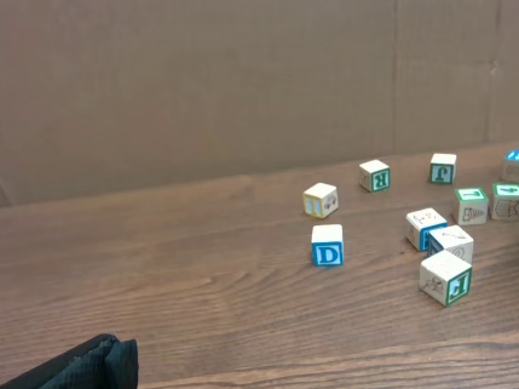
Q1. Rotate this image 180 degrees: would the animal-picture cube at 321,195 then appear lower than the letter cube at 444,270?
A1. Yes.

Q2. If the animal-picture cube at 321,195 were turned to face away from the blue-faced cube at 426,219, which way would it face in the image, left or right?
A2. Left.

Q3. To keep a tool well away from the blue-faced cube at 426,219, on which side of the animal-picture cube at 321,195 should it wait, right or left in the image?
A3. Left.

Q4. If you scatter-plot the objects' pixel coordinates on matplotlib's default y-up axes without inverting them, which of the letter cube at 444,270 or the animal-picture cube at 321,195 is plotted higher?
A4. The letter cube.

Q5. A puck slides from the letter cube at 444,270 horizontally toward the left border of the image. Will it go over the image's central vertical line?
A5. Yes.

